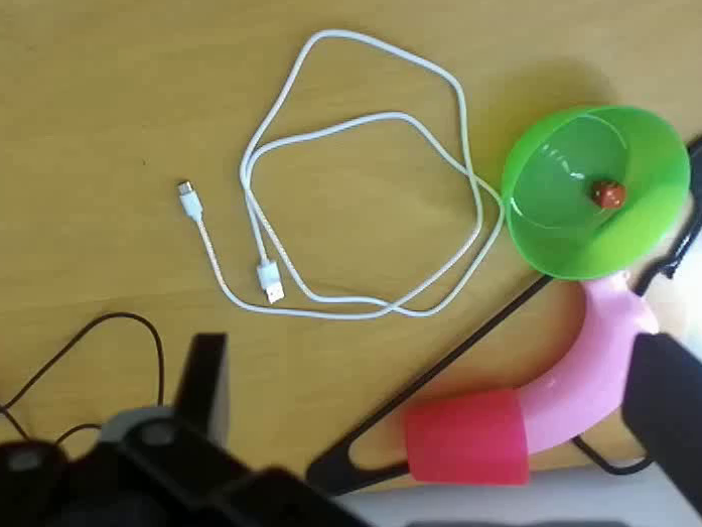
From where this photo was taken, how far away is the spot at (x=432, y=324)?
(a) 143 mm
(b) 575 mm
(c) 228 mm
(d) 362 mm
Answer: (b)
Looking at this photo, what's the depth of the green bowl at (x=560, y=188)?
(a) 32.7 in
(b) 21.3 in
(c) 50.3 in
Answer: (b)
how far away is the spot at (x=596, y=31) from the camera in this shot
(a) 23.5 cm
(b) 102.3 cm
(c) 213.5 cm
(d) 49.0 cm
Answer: (d)
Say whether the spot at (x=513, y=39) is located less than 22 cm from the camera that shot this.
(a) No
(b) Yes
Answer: (a)
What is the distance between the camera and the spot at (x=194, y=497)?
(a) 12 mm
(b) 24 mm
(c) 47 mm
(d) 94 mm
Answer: (d)
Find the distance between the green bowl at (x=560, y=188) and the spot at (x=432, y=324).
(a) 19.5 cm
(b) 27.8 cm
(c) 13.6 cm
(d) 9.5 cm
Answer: (c)
